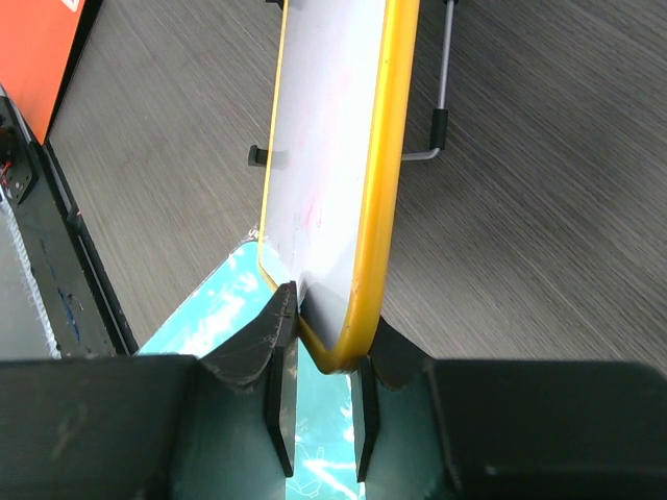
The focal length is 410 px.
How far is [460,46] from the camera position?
0.29 metres

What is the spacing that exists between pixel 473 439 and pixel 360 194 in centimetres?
6.1

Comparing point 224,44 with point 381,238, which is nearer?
point 381,238

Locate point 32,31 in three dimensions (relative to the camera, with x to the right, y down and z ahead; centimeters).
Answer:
(-45.7, -33.0, 61.2)

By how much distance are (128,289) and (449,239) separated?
0.39 metres

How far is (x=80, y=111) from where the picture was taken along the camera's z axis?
0.56m

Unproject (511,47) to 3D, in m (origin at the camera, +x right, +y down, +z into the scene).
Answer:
(0.118, -0.136, 0.271)

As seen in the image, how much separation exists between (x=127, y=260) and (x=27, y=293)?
0.26 m

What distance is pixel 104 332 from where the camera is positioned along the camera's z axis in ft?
1.65

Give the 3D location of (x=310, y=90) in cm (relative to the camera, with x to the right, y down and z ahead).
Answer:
(-0.9, -6.1, 15.4)

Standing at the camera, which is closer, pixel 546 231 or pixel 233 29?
pixel 546 231

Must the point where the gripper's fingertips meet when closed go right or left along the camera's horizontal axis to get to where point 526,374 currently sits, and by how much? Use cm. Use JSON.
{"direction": "right", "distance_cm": 1.9}

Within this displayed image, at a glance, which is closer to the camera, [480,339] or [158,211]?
[480,339]

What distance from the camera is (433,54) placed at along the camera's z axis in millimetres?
299

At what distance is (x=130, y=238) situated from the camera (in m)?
0.49

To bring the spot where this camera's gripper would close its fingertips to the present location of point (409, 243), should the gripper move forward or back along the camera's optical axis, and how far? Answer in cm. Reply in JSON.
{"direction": "forward", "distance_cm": 15.4}

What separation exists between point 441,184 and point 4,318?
2.376 ft

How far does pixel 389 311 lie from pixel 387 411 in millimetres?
248

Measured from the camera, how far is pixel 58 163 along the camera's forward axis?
23.16 inches

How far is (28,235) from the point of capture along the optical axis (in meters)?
0.62

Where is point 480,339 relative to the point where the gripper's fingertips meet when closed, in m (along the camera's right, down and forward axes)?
(0.101, 0.043, 0.126)

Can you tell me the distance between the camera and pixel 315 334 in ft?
0.36

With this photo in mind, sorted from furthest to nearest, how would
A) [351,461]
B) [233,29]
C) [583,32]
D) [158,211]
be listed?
[158,211]
[233,29]
[351,461]
[583,32]

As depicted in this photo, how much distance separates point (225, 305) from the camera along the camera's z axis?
1.299 ft

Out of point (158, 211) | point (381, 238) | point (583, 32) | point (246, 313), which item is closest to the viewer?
point (381, 238)

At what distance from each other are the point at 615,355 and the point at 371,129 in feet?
0.77

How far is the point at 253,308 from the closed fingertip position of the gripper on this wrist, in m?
0.24
